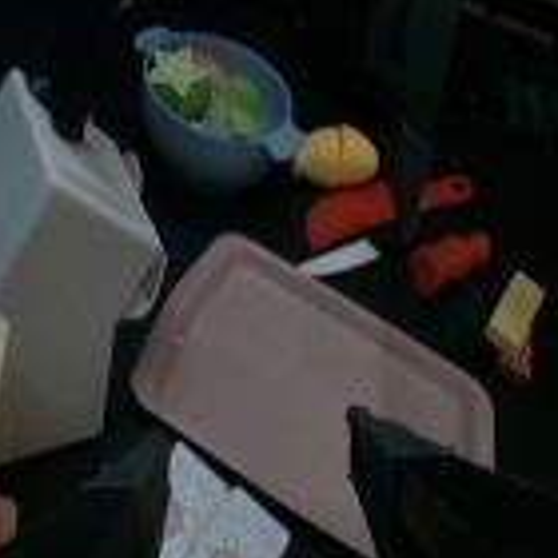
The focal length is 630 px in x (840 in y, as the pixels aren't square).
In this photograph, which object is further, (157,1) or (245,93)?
(157,1)

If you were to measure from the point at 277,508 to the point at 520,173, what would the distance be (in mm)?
384

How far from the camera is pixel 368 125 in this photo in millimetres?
566

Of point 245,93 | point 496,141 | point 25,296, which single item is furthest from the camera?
point 496,141

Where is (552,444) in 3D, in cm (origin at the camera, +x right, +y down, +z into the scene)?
(17.3, 7.9, 39.8)

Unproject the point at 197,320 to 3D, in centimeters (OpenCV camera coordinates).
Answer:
(-4.9, 1.9, 37.2)

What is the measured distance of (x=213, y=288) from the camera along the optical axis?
38.9 centimetres

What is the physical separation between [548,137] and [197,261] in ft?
1.33

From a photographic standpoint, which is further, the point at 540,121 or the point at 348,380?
the point at 540,121

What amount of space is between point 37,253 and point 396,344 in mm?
233

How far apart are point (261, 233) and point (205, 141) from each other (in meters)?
0.06

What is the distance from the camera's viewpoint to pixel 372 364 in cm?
39.1

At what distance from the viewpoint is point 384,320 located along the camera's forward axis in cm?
42.1

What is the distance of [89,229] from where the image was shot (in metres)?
0.25

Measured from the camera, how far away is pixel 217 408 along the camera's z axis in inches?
13.33

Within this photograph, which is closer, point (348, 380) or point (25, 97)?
point (25, 97)

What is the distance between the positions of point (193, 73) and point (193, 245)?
93 millimetres

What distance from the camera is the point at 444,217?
0.51 metres

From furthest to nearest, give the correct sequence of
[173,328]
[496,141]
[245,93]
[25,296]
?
[496,141], [245,93], [173,328], [25,296]

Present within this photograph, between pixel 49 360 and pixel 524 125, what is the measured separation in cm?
52.2

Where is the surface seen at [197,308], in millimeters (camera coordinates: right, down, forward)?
(-49, 14, 374)

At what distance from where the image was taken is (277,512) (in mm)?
314

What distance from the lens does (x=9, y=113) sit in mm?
259
